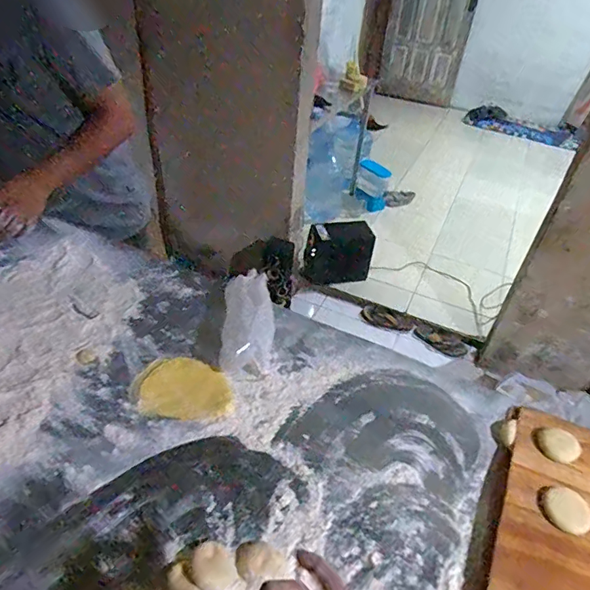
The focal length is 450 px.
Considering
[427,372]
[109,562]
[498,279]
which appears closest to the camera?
[109,562]

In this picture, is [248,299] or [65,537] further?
[248,299]

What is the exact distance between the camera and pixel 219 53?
104.9 cm

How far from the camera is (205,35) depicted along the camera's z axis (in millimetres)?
999

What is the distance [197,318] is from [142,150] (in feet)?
1.496

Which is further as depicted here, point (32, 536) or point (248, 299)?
point (248, 299)

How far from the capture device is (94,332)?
761 millimetres

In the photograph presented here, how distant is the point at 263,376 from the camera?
0.727m

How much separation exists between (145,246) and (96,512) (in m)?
0.639

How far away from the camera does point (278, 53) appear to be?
128.7 centimetres

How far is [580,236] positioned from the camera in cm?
166.5

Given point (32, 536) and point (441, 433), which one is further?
point (441, 433)

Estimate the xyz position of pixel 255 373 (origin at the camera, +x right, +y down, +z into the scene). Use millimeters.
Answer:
(-63, 126, 727)

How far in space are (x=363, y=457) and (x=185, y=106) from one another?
823 mm

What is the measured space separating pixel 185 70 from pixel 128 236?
379 mm

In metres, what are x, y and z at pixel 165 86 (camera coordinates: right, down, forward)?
(-0.263, -0.423, 0.920)

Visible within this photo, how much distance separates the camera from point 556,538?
0.541 meters

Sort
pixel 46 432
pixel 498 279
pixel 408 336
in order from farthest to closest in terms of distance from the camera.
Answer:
1. pixel 498 279
2. pixel 408 336
3. pixel 46 432

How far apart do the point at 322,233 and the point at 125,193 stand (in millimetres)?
1414

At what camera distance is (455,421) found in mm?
695

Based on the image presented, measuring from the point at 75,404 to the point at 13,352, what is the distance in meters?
0.163

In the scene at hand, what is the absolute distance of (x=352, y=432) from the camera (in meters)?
0.670

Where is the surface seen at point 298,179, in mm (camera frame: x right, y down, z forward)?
(15, -488, 1910)
